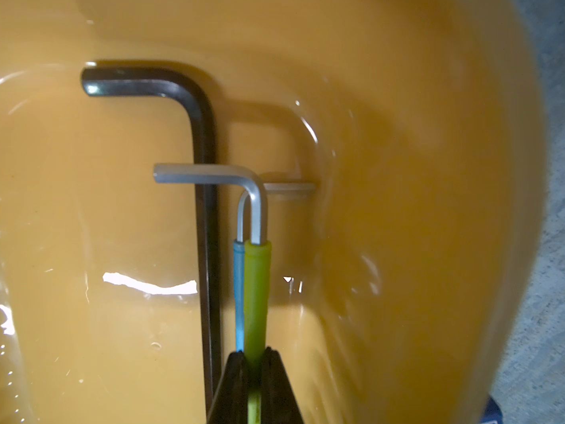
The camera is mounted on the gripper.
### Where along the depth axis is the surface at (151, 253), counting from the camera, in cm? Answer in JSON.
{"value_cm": 9.7}

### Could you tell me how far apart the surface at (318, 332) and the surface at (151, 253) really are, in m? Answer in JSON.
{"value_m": 0.074}

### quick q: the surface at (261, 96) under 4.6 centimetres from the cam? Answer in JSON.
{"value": false}

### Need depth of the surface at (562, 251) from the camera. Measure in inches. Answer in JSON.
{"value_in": 5.0}

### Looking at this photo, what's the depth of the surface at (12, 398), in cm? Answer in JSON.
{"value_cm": 10.1}

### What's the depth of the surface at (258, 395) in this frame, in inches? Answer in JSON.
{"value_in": 3.2}

